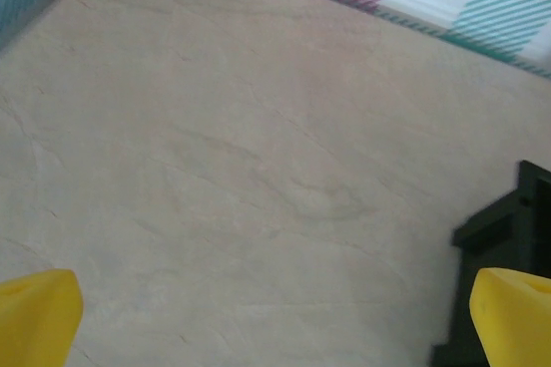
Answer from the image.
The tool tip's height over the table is 17.2cm.
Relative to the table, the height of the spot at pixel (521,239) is 7.9cm.
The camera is 26.7cm above the table.
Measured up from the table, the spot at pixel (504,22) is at 2.9cm.
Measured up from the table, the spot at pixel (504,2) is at 5.0cm.
